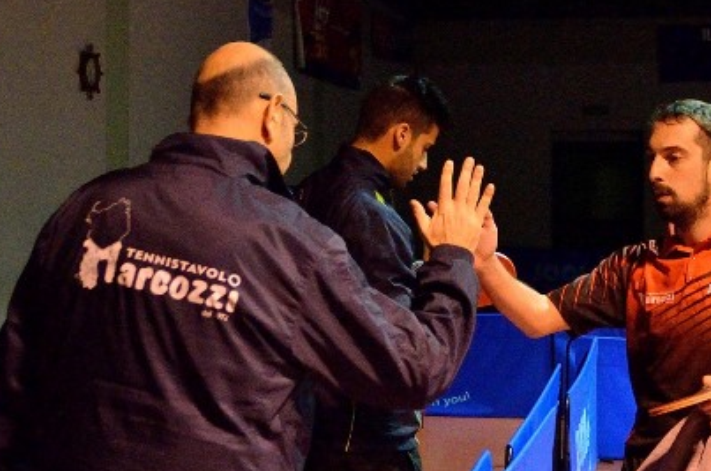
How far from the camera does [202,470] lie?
6.57 feet

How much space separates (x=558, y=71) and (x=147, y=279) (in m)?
17.0

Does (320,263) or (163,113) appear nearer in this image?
(320,263)

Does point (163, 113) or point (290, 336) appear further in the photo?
point (163, 113)

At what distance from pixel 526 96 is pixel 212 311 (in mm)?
16966

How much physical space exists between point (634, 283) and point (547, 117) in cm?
1568

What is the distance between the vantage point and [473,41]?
1878cm

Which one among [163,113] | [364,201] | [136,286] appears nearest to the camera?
[136,286]

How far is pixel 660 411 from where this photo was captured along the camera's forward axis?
2972 mm

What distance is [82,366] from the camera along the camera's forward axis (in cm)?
207

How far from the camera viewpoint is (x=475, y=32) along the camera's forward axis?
18.8 meters

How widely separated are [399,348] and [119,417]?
1.49 feet

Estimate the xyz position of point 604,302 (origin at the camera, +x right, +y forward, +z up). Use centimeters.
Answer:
(65, 326, -18)

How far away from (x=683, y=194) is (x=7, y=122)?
6352mm

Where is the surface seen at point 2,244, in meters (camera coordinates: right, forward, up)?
(-2.31, 8.63, -0.05)

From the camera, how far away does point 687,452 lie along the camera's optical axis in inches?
115

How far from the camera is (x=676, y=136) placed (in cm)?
300

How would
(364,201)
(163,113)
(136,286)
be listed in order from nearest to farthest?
(136,286), (364,201), (163,113)

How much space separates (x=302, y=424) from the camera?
215 centimetres

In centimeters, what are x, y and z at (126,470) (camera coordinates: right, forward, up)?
(-35, 201, -36)

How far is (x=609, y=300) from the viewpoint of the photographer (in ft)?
10.7

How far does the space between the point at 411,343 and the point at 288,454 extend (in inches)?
10.7
